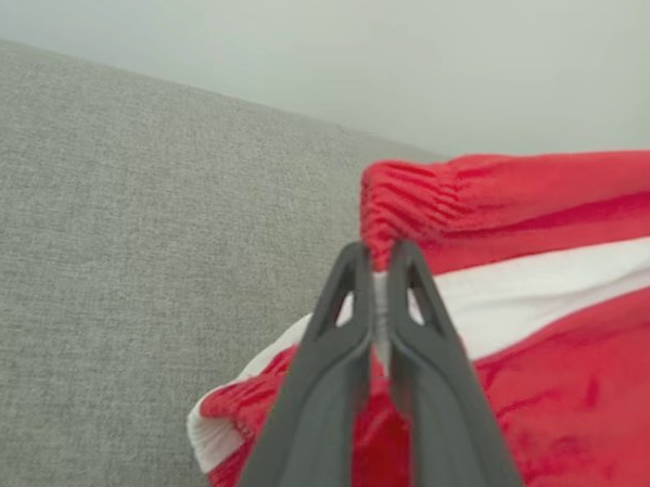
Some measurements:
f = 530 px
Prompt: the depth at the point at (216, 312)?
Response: approx. 177 mm

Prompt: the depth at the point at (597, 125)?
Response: approx. 529 mm

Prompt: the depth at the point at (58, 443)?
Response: approx. 132 mm

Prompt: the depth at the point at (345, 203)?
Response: approx. 252 mm

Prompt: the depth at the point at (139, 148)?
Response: approx. 226 mm

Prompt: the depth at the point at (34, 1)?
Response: approx. 368 mm

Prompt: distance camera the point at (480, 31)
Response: approx. 442 mm

